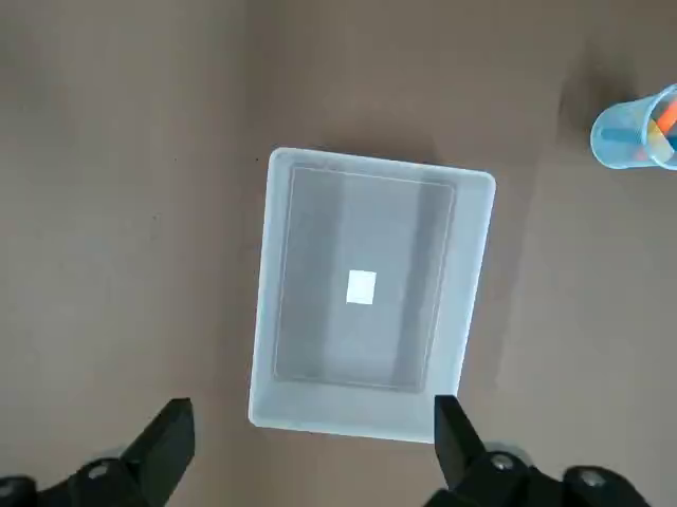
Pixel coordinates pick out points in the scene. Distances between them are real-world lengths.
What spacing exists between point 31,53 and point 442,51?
50.0 centimetres

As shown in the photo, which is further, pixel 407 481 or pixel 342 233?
pixel 407 481

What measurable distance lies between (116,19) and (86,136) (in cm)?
14.6

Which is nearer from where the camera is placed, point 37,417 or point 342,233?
point 342,233

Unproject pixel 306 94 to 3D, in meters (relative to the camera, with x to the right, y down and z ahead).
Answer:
(-0.042, -0.200, 0.506)

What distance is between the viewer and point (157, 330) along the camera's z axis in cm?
56.0

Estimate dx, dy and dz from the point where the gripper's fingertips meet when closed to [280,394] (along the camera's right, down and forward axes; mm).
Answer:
(-70, 130, 385)

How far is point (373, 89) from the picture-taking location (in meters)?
0.506

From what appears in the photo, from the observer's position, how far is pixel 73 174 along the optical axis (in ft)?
1.709

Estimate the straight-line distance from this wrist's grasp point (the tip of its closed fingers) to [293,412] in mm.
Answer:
378

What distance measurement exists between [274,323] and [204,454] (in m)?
0.230

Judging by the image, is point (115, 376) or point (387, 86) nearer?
point (387, 86)

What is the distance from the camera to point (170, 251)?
54.1 cm

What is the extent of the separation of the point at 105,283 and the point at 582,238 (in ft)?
2.103

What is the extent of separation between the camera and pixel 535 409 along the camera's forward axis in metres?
0.586

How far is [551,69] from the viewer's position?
1.650 feet

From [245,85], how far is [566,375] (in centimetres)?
58.5

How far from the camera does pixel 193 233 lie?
53.6 centimetres

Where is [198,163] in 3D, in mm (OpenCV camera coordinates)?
(-180, -118, 520)

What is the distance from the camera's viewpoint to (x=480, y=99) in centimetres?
50.9

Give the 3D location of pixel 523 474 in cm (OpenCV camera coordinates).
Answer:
(4.1, 5.0, 9.2)

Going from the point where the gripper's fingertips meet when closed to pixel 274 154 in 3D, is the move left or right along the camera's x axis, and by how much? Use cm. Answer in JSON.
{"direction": "left", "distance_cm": 5.8}

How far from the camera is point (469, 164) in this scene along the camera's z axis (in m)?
0.523

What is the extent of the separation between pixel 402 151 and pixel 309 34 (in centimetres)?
18.1

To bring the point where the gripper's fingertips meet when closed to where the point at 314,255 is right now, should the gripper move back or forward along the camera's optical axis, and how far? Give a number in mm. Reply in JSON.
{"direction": "forward", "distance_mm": 387}
